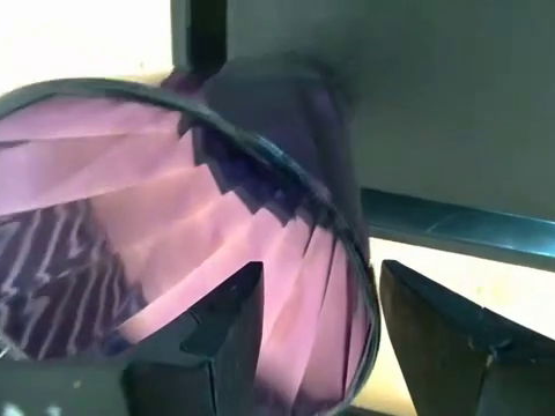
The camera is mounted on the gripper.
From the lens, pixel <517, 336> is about 2 inches away.
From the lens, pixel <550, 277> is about 9 inches away.
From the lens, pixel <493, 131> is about 8 inches away.
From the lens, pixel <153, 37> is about 8 inches away.
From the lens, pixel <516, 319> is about 10 inches away.
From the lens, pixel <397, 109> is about 8 inches away.
